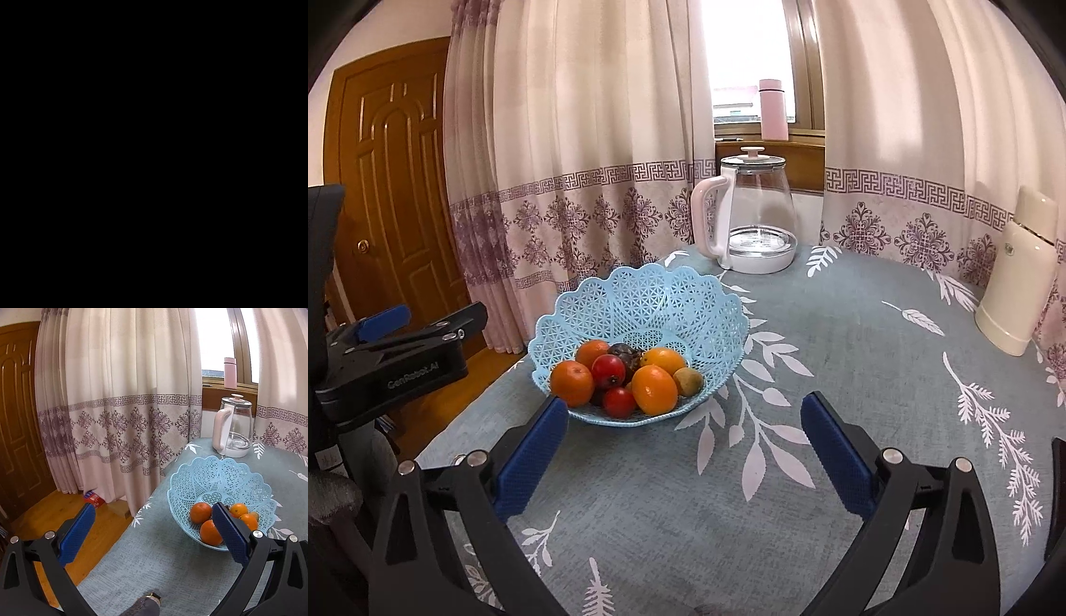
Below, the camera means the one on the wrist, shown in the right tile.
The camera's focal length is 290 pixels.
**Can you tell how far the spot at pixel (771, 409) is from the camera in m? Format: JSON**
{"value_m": 0.245}

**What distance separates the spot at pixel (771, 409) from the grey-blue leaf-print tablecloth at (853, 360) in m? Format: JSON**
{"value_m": 0.118}

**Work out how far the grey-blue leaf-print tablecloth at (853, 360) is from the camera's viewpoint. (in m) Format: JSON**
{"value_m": 0.279}

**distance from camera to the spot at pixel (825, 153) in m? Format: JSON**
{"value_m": 0.514}

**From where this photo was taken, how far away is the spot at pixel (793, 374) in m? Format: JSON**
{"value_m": 0.277}

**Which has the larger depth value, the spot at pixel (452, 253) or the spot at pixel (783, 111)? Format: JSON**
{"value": "spot at pixel (452, 253)"}

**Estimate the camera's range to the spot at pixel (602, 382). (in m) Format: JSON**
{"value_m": 0.232}

